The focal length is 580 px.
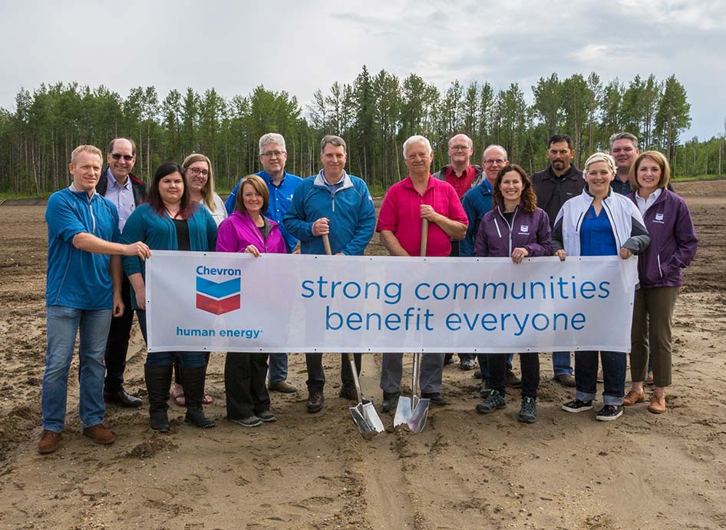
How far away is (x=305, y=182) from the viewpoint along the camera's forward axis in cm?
549

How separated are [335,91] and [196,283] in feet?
191

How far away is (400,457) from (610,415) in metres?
2.11

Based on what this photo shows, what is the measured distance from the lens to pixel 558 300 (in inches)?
205

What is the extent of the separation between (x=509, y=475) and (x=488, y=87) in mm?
62839

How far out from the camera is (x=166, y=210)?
4863 mm

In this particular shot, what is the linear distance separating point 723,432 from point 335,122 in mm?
59149

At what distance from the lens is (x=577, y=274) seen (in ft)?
17.1

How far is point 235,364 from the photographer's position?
5.10 m

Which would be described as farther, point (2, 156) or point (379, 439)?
point (2, 156)

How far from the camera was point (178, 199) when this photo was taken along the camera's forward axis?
192 inches

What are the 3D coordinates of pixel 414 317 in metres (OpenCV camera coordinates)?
(0.45, 0.47, 5.17)

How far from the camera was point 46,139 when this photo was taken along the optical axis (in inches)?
2425

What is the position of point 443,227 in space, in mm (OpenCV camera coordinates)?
(718, -333, 5227)

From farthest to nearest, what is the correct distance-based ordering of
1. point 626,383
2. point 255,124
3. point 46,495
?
point 255,124 → point 626,383 → point 46,495

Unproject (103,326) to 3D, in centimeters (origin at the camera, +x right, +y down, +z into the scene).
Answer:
(-210, 50, 474)

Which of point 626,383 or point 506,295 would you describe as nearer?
point 506,295

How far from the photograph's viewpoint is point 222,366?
7.19m

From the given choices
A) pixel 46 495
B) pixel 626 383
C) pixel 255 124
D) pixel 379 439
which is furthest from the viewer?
pixel 255 124

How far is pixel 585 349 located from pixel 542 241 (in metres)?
1.05

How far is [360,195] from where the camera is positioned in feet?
18.1

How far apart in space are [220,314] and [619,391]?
12.0 feet

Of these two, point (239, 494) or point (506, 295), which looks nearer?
point (239, 494)
